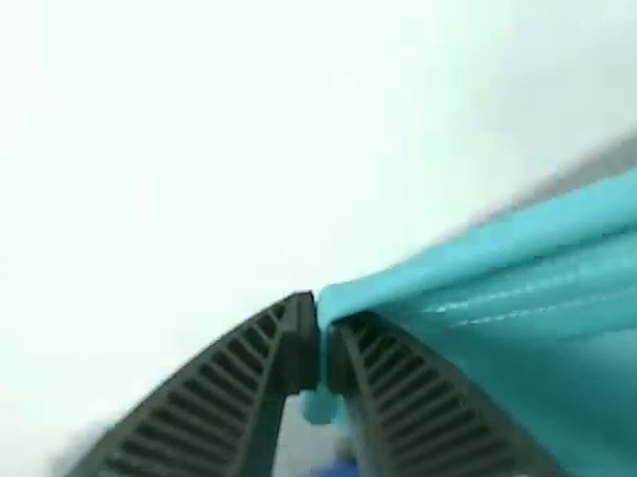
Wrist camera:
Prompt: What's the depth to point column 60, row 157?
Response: 45.2 cm or so.

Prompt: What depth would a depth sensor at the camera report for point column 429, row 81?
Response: Around 46.9 cm.

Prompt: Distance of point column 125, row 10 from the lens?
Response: Approximately 39.2 cm.

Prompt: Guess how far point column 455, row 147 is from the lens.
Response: Approximately 51.5 cm.

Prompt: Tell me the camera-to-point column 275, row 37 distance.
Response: Somewhere near 42.3 cm.

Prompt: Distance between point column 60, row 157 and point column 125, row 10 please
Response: Best guess: 11.9 cm.

